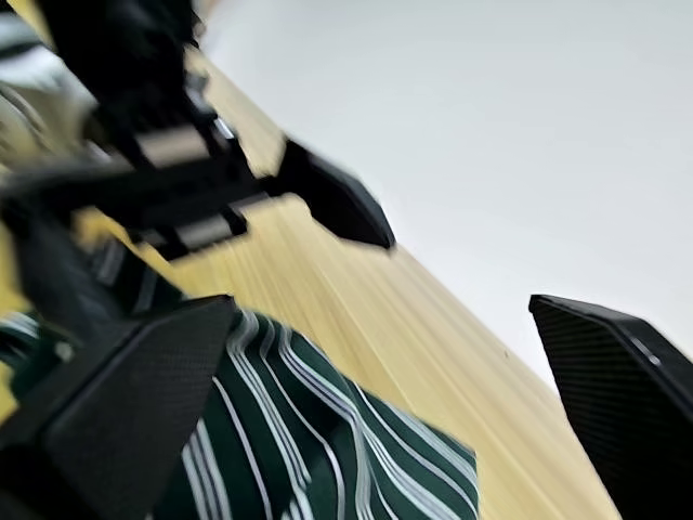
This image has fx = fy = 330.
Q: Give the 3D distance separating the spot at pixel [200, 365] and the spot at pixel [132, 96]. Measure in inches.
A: 5.6
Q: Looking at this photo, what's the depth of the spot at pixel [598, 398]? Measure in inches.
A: 2.7
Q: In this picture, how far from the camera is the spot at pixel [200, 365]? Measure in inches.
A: 3.1
